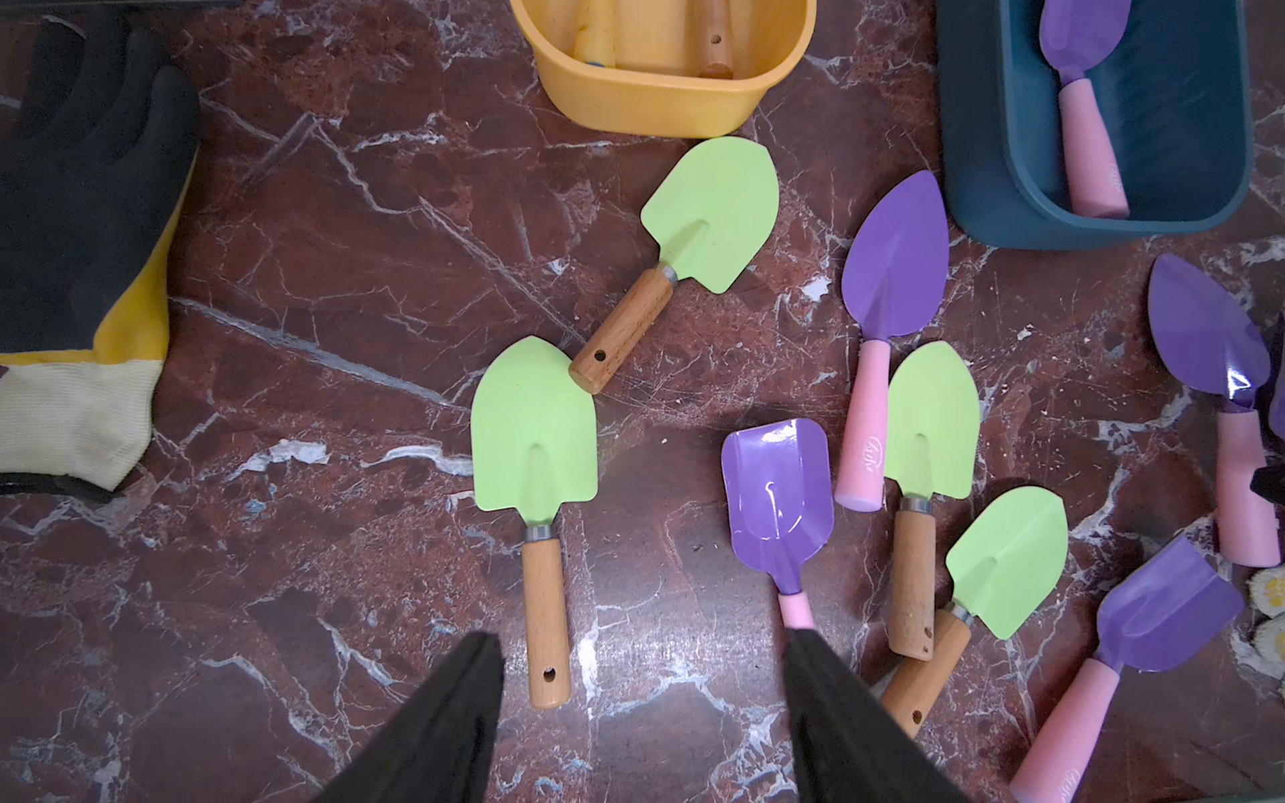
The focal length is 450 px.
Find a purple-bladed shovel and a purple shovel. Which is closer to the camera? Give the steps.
Purple-bladed shovel: pixel (899, 257), depth ≈ 30.4 cm
Purple shovel: pixel (778, 456), depth ≈ 27.5 cm
Depths: 27.5 < 30.4
Closer to the camera: purple shovel
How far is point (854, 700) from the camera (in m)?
0.072
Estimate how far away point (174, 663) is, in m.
0.250
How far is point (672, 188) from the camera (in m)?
0.287
